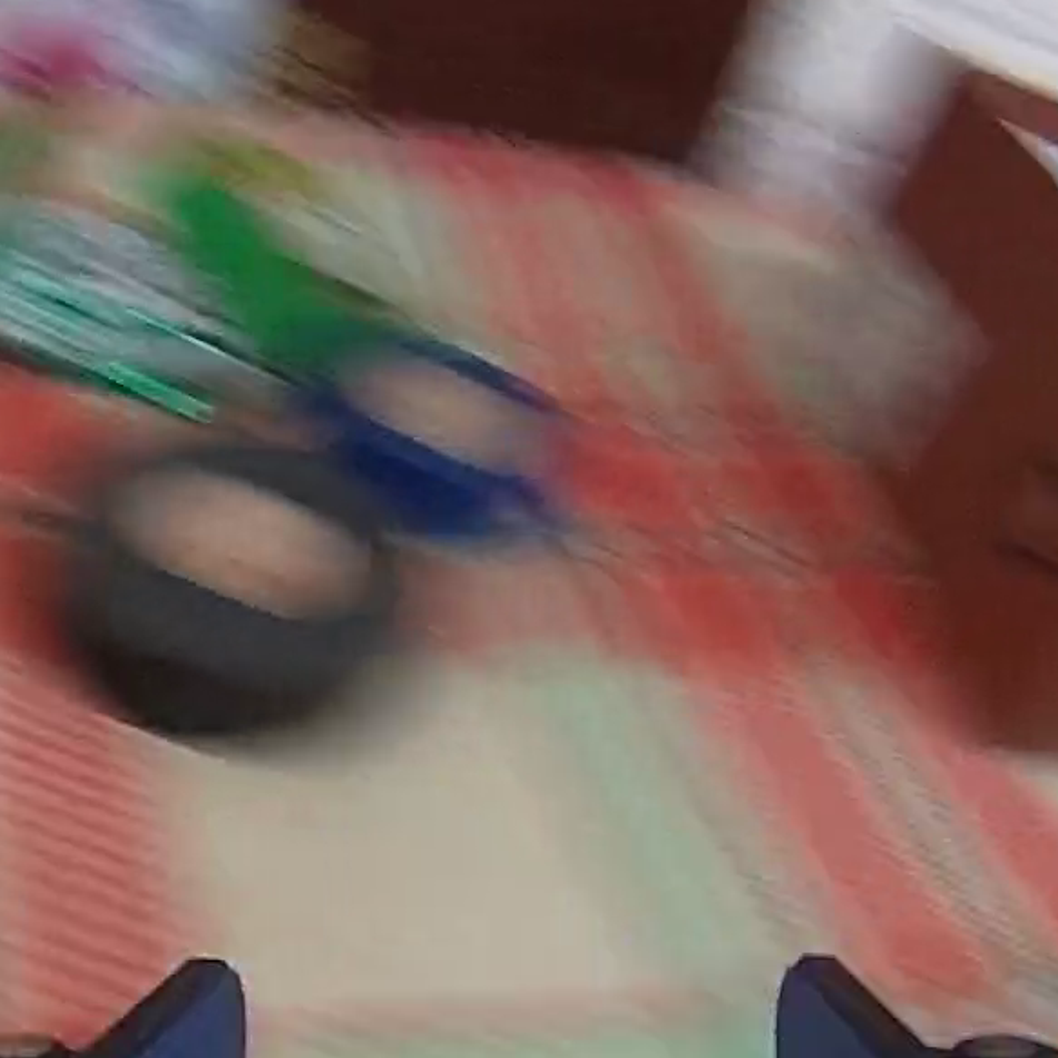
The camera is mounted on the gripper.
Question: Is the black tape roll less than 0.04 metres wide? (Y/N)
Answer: N

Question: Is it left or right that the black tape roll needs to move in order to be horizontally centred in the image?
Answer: Right

